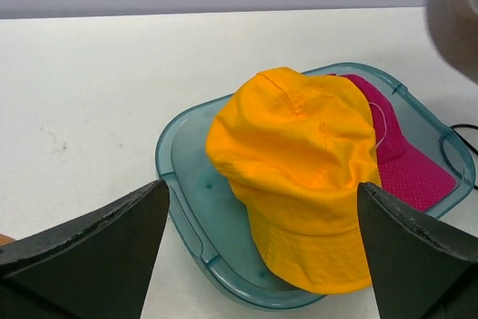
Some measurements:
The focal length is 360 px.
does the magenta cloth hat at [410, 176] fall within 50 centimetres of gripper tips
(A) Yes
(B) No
A
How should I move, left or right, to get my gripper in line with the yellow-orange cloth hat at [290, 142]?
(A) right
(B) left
A
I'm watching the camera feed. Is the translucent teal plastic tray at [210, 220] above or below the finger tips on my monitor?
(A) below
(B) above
A
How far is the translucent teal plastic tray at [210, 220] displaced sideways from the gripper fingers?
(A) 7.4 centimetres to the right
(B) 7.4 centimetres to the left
B
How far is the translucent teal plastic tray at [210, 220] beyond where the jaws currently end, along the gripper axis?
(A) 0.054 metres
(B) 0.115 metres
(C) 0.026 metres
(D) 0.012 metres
B
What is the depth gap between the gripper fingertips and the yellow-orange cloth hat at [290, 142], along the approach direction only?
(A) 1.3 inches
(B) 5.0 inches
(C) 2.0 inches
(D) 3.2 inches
B
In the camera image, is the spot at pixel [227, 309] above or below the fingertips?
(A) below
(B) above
A
